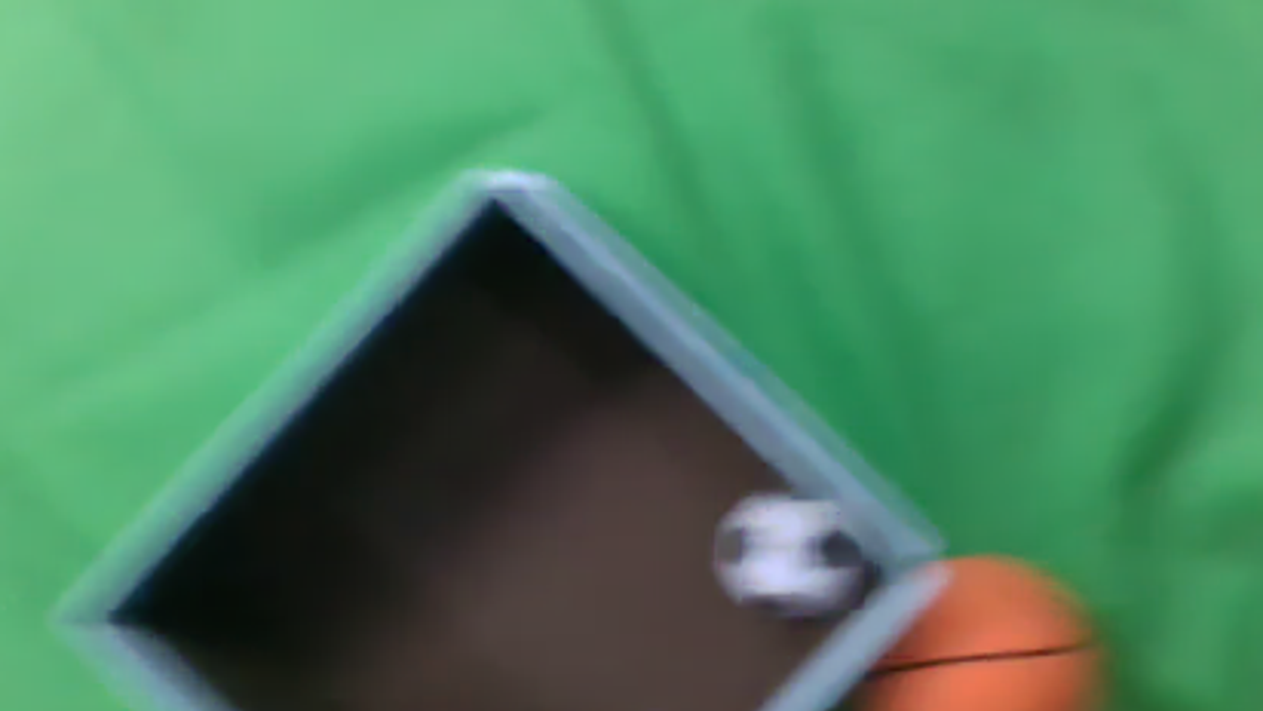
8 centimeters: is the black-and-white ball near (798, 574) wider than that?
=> no
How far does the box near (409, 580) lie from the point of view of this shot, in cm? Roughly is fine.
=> Roughly 40 centimeters.
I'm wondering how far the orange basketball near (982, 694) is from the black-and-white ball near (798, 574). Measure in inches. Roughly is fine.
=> Approximately 2 inches.
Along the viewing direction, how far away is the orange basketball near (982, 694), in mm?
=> Roughly 332 millimeters from the viewpoint.
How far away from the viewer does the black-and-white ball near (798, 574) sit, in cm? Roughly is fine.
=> Estimated at 35 centimeters.
